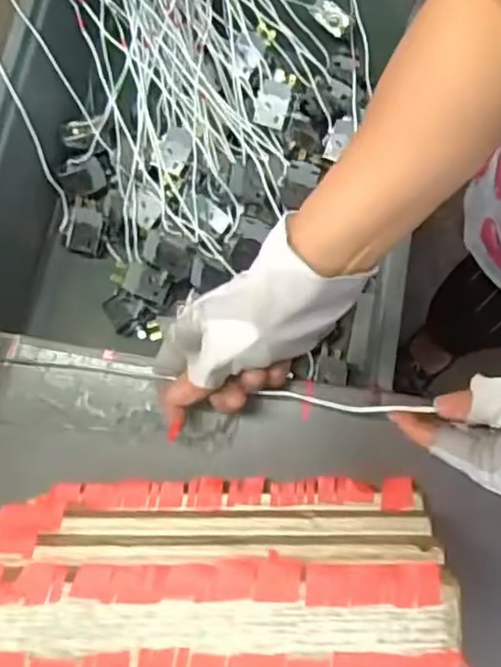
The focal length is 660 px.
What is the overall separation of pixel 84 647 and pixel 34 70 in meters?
0.527

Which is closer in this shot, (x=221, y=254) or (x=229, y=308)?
(x=229, y=308)

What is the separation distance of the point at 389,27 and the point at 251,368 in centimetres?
57.8

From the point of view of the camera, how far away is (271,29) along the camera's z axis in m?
0.647

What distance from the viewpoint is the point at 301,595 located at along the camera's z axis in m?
0.317

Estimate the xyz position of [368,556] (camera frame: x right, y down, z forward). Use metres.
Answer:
(0.061, 0.114, 0.347)

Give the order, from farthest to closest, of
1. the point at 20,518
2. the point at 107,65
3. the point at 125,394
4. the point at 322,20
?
the point at 322,20 > the point at 107,65 > the point at 125,394 > the point at 20,518

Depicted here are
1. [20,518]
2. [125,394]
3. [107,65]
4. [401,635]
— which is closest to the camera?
[401,635]

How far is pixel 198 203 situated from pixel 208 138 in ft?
0.215

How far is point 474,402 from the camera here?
0.367 meters

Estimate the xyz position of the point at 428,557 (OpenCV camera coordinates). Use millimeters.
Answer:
(92, 114, 343)

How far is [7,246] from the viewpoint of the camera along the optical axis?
0.738m

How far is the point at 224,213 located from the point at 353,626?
0.433 m

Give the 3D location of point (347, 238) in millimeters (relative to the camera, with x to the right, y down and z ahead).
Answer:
(53, -52, 355)

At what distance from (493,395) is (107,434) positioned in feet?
0.821

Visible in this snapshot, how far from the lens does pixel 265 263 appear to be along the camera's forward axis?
371mm

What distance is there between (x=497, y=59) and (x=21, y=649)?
0.357 meters

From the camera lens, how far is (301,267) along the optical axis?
1.136 feet

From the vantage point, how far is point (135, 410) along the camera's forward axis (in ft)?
1.520

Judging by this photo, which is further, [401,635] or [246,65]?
[246,65]

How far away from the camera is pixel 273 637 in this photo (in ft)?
1.039

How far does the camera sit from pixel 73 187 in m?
0.700

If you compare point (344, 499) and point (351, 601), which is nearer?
point (351, 601)
